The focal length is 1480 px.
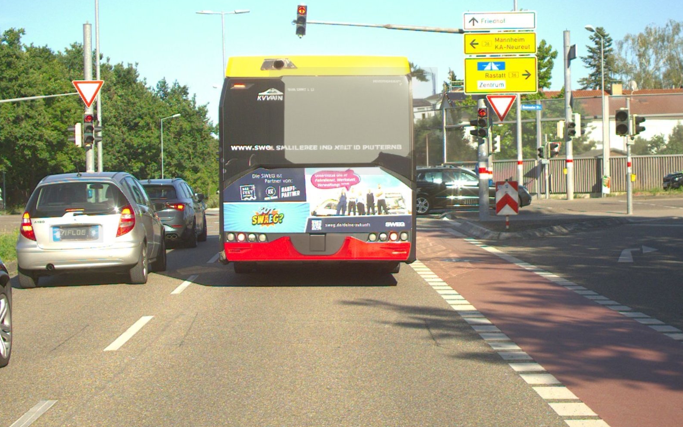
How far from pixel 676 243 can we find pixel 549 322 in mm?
15634

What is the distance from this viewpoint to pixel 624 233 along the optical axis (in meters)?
33.9

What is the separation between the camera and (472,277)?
21.4 meters

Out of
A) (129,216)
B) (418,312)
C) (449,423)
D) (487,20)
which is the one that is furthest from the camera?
(487,20)

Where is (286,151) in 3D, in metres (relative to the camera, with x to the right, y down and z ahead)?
(-0.70, -0.79, 18.91)

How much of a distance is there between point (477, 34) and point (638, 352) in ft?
92.9

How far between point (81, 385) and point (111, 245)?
30.6ft

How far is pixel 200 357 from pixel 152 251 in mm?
7967

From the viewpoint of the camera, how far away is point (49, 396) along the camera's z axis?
1042 centimetres

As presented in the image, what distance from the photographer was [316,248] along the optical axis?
62.5ft

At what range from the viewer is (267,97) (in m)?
18.9

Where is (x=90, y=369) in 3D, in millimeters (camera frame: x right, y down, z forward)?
(-1996, 1234, 11809)

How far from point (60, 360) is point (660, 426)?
5538 mm

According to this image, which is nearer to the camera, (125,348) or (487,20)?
(125,348)

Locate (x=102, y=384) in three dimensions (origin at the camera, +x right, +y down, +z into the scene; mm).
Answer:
(-1756, 1253, 10918)

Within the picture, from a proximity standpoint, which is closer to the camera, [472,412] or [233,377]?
[472,412]

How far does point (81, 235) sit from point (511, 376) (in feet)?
34.1

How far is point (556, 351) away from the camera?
1290cm

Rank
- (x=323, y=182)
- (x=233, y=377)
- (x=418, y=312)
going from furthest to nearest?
1. (x=323, y=182)
2. (x=418, y=312)
3. (x=233, y=377)

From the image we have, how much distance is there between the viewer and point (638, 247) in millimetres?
29002

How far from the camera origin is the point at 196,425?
9251mm

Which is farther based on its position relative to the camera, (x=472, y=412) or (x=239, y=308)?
(x=239, y=308)

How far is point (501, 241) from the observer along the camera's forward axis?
3155 cm
